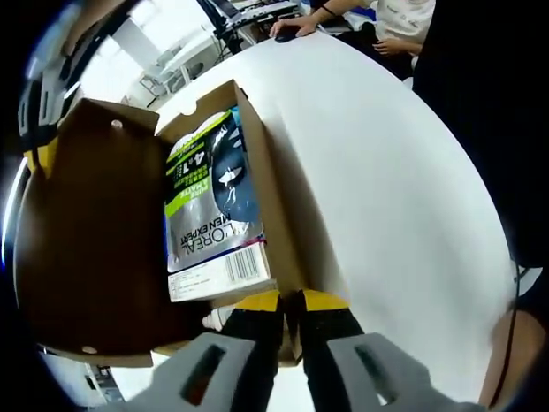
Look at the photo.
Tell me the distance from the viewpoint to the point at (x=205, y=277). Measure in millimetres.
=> 146 mm
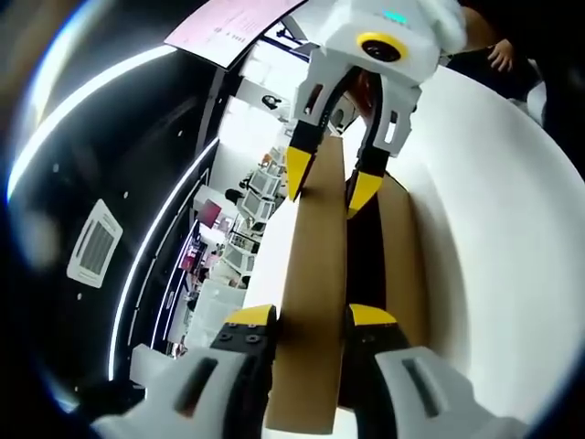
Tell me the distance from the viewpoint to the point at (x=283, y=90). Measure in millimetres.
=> 3621 mm
